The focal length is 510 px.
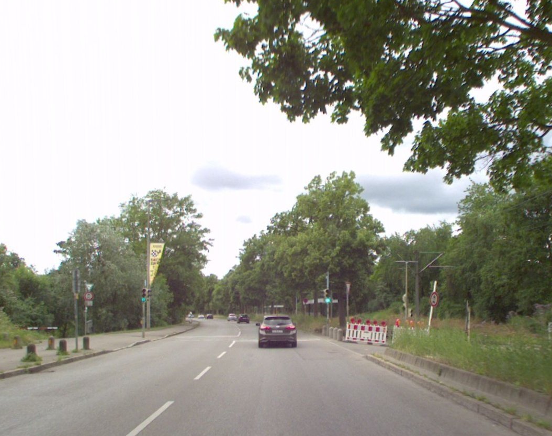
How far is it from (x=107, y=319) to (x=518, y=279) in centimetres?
3593

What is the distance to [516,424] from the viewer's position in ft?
19.9

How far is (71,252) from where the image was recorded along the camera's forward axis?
4754cm

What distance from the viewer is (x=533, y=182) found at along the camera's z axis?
13523mm

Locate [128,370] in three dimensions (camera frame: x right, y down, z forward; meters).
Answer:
(-4.11, 4.18, 13.61)

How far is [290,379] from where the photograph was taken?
448 inches

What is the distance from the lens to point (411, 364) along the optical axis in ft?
41.0

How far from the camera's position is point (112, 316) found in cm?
4559

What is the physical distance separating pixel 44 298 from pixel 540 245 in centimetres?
4057

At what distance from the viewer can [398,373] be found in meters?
11.9

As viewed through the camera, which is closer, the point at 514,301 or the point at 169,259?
the point at 514,301

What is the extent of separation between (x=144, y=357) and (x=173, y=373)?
5.72 m

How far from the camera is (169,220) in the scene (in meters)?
61.7

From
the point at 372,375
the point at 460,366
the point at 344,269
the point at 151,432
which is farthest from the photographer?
the point at 344,269

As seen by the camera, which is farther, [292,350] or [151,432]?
[292,350]

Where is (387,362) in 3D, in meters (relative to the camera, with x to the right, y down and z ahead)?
(3.08, 3.92, 13.46)

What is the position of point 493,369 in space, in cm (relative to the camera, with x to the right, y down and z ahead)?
(362, 248, 813)

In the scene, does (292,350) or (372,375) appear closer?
(372,375)

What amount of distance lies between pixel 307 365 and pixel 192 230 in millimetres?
52924

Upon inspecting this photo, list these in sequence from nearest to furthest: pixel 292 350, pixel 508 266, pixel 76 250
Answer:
pixel 292 350
pixel 508 266
pixel 76 250

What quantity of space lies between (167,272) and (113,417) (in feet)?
178

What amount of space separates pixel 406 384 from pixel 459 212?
47.2 meters

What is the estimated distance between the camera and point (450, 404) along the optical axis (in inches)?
312
